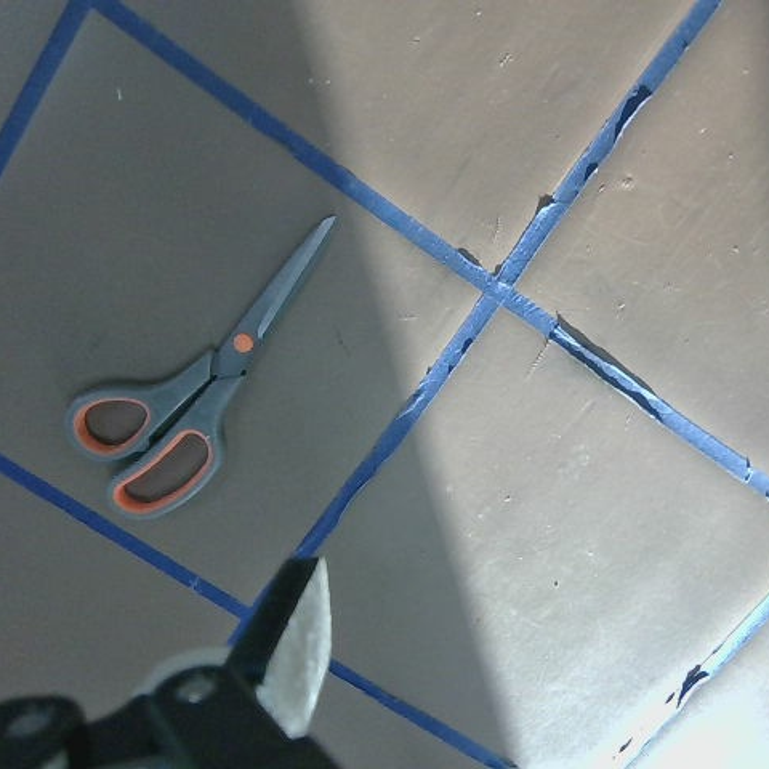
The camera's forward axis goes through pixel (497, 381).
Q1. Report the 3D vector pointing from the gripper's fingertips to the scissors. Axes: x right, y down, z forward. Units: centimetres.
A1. (-18.4, -1.9, 23.6)

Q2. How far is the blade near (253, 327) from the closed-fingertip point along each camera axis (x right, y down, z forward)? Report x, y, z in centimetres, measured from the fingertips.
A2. (-13.6, -6.7, 22.5)

